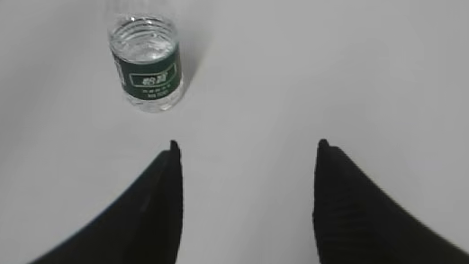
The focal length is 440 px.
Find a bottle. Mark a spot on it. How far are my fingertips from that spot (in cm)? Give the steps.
Where the fingertips would meet: at (248, 175), depth ≈ 12.1 cm
Bottle: at (144, 42), depth ≈ 37.4 cm
Forward = object depth − fingertip depth = 37.4 − 12.1 = 25.3 cm
Right of the fingertips ≈ -9.1 cm
Down from the fingertips ≈ -5.9 cm
Straight-line distance = √(forward² + right² + down²) = √(25.3² + (-9.1)² + (-5.9)²) = 27.5 cm
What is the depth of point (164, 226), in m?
0.096
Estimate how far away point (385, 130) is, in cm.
44.8
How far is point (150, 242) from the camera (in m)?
0.086
